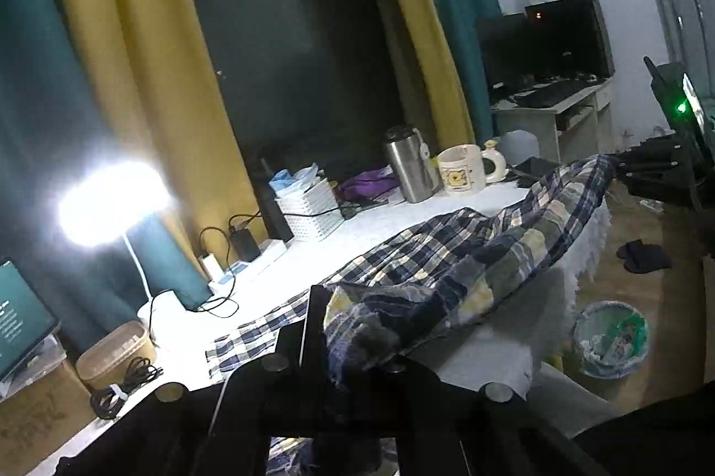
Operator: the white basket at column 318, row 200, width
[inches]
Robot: around 4.8 in
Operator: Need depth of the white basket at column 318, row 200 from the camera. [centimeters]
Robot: around 73.6 cm
